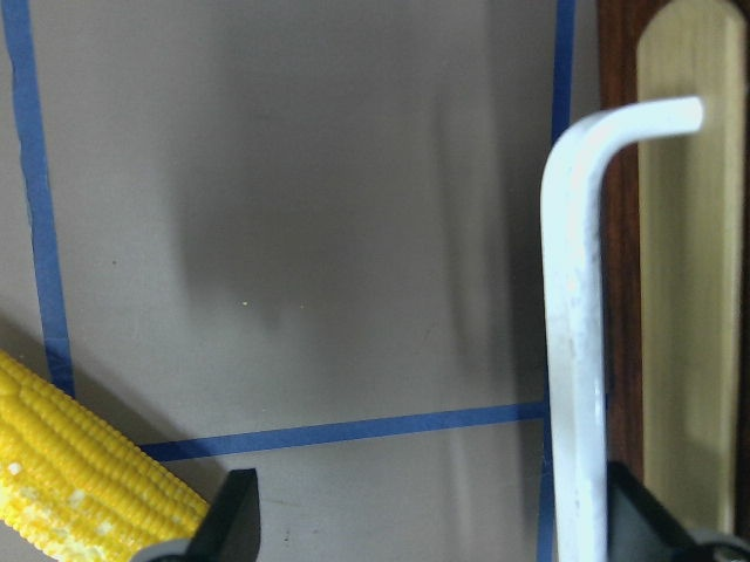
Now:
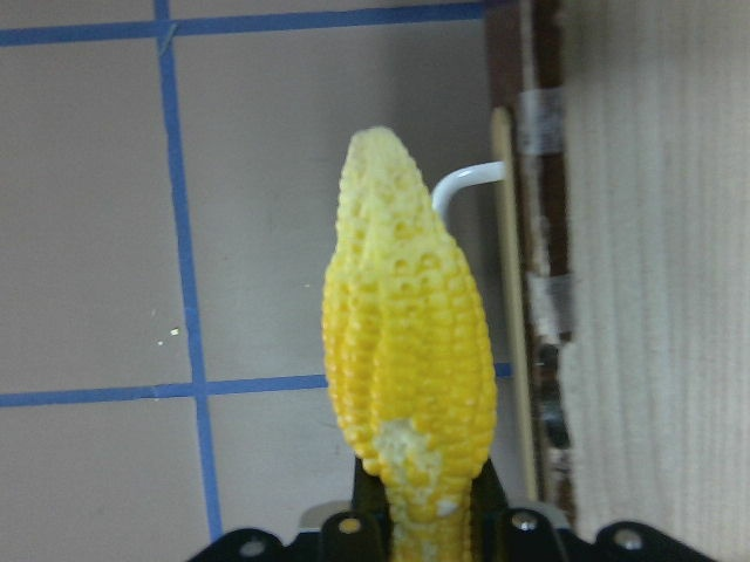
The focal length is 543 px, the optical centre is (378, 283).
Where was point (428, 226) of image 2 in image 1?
moved
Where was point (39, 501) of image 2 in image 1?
out of view
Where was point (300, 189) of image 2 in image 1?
[235, 157]
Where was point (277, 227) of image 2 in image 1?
[198, 215]
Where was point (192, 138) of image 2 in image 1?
[57, 69]
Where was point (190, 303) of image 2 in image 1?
[55, 333]
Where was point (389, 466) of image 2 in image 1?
moved
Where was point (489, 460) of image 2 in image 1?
on the gripper
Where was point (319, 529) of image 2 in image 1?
on the gripper
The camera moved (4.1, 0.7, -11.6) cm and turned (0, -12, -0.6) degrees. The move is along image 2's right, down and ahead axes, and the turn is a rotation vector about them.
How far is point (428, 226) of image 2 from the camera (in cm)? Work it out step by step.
Match in image 1: it moved, so can't triangulate
Depth by eye ~ 12.9 cm
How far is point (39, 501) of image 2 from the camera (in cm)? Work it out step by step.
Match in image 1: out of view, so can't triangulate
Depth by eye ~ 41.2 cm
